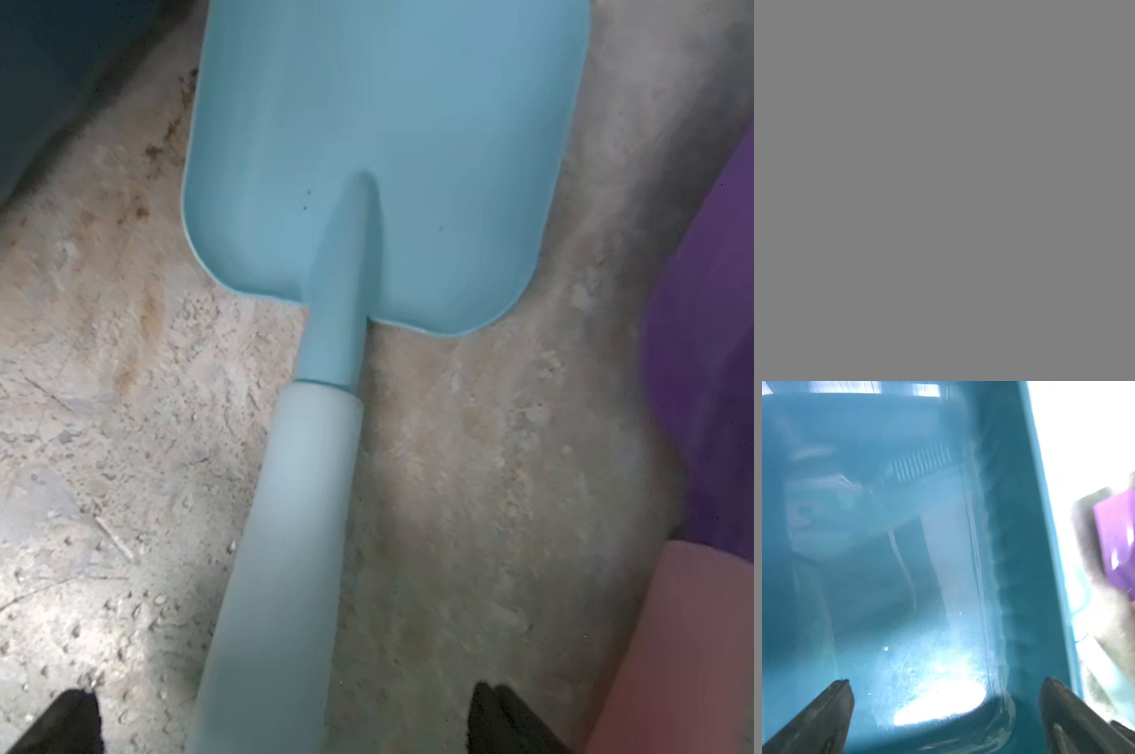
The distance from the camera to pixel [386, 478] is 4.6in.
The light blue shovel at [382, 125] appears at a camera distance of 4.8in.
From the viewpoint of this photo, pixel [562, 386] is 5.0in away.
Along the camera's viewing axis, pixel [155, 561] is 4.2in out.
